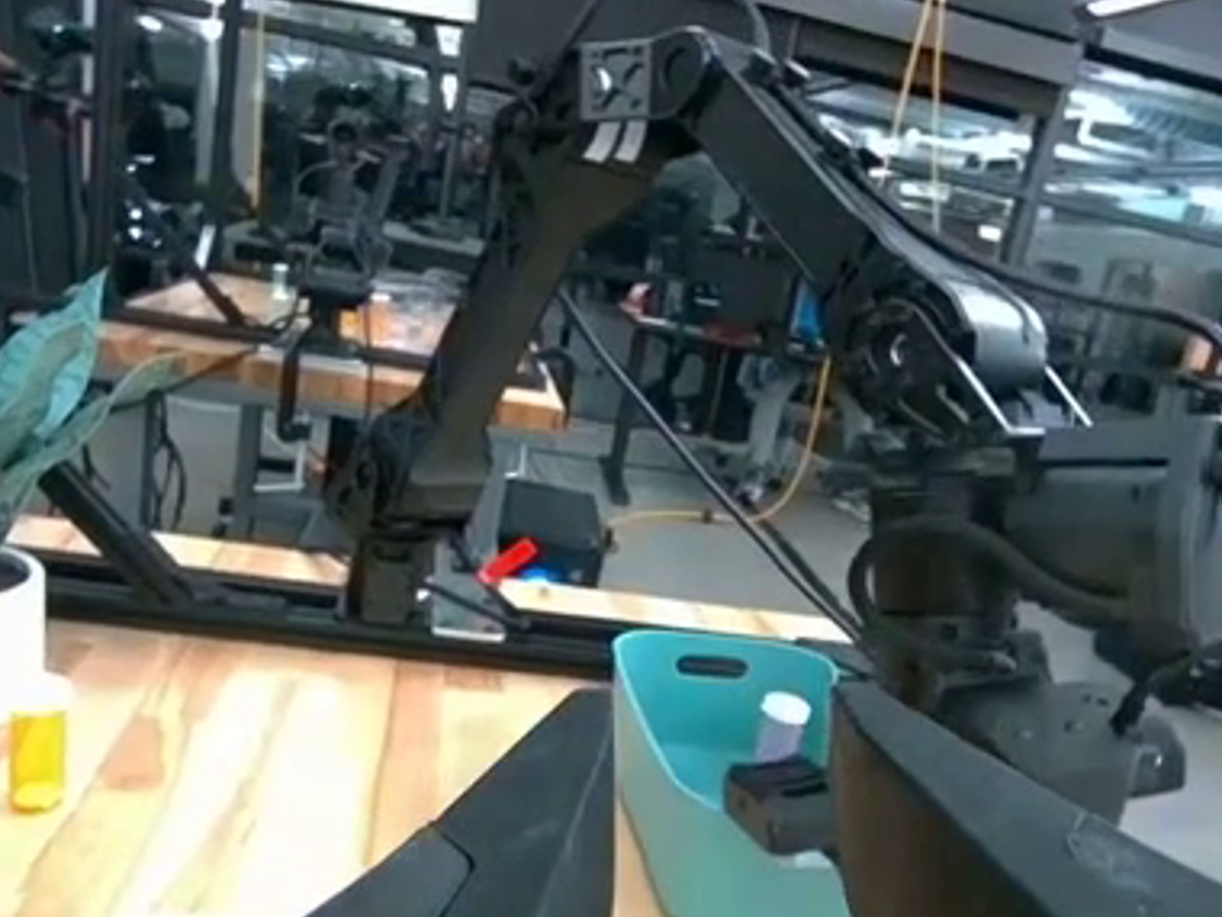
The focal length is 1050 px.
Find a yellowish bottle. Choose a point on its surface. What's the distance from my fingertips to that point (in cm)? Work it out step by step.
Where the fingertips would meet: at (745, 737), depth ≈ 10.9 cm
Yellowish bottle: at (40, 725), depth ≈ 46.9 cm
Ahead = object depth − fingertip depth = 46.9 − 10.9 = 36.0 cm
Right of the fingertips ≈ -28.4 cm
Down from the fingertips ≈ 5.7 cm
Straight-line distance = √(ahead² + right² + down²) = √(36.0² + (-28.4)² + 5.7²) = 46.2 cm
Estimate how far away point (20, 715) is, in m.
0.47
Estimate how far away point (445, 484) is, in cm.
67.4
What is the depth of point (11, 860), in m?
0.45
